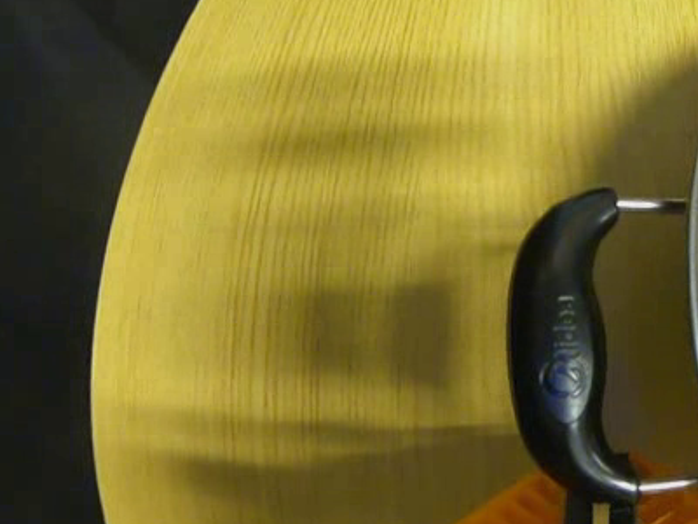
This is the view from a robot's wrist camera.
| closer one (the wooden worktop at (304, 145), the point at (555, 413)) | the point at (555, 413) |
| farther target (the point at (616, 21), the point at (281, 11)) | the point at (281, 11) |
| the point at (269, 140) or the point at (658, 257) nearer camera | the point at (658, 257) |
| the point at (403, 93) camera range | 23.1 cm |
